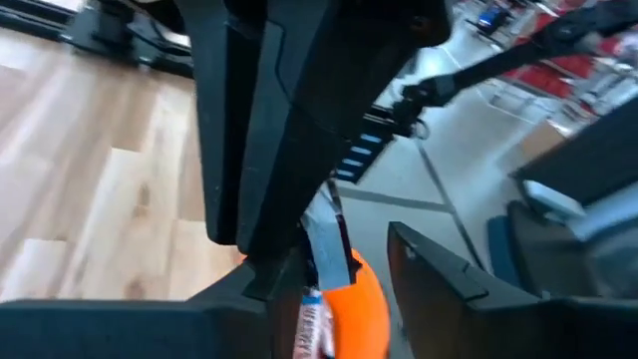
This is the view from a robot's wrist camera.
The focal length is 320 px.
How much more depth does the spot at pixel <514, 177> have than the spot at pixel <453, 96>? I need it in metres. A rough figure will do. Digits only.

2.5

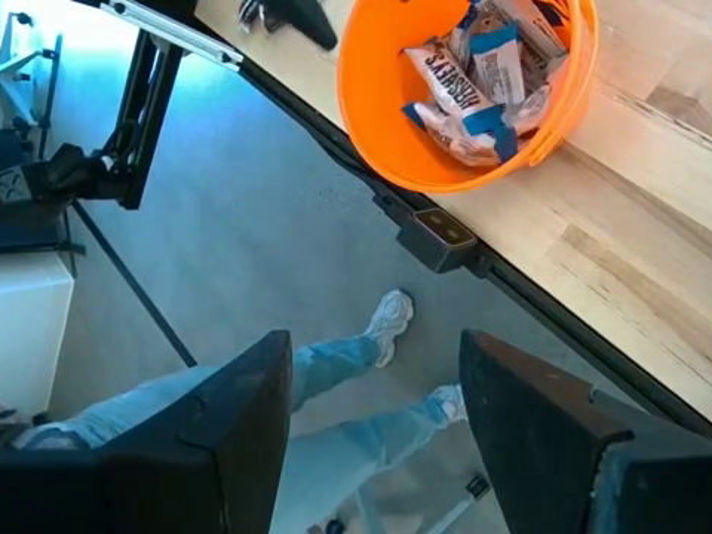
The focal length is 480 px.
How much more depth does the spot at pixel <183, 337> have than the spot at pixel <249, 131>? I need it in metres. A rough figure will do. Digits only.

0.5

